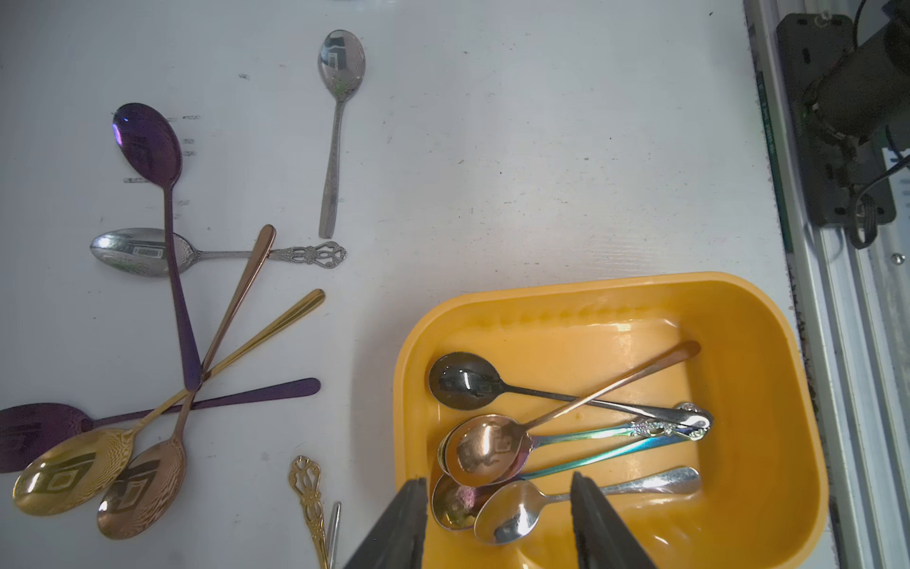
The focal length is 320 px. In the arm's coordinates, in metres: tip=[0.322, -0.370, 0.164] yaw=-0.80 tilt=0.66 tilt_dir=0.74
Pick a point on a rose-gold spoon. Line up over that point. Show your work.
Rose-gold spoon: pixel (487, 451)
Where the gripper would land: (474, 419)
Offset right in the image ≈ 0.007 m
Offset up in the image ≈ -0.018 m
Image right, in the arm's axes = (cos(yaw), sin(yaw)) = (cos(-0.80), sin(-0.80)) = (0.697, -0.717)
Image up, in the arm's axes = (-sin(yaw), cos(yaw)) = (0.717, 0.697)
Move = offset right × image right + offset up × image up = 0.007 × (0.697, -0.717) + (-0.018) × (0.717, 0.697) = (-0.008, -0.018) m
New position = tip + move = (0.322, -0.370) + (-0.008, -0.018) = (0.314, -0.388) m
Length of the move = √((-0.008)² + (-0.018)²) = 0.01970 m
Already lined up (within 0.02 m)? 0.01970 < 0.02, so yes
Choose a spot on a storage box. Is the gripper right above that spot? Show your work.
Storage box: pixel (768, 345)
Where the gripper would land: (474, 419)
Offset right in the image ≈ 0.192 m
Offset up in the image ≈ 0.045 m
Image right, in the arm's axes = (cos(yaw), sin(yaw)) = (cos(-0.80), sin(-0.80)) = (0.697, -0.717)
Image up, in the arm's axes = (-sin(yaw), cos(yaw)) = (0.717, 0.697)
Move = offset right × image right + offset up × image up = 0.192 × (0.697, -0.717) + 0.045 × (0.717, 0.697) = (0.166, -0.106) m
New position = tip + move = (0.322, -0.370) + (0.166, -0.106) = (0.488, -0.476) m
Length of the move = √(0.166² + (-0.106)²) = 0.197 m
Lined up (within 0.02 m)? 0.197 ≥ 0.02, so no
